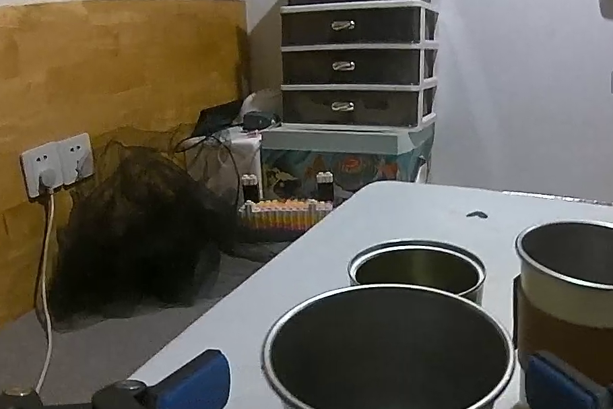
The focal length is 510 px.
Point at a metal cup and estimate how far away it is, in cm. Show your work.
Pixel: (417, 263)
Opposite edges: (356, 256), (484, 277)
Size in the image = sqrt((484 - 356)^2 + (277 - 256)^2) = 130 px
Actual size: about 7.2 cm
Depth = focal length * actual size / size in the image = 510 * 7.2 / 130 = 28.2 cm
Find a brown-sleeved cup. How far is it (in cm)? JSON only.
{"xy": [589, 290], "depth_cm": 20.7}
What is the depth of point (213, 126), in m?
1.171
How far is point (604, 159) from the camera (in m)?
1.143
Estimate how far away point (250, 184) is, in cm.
107.5
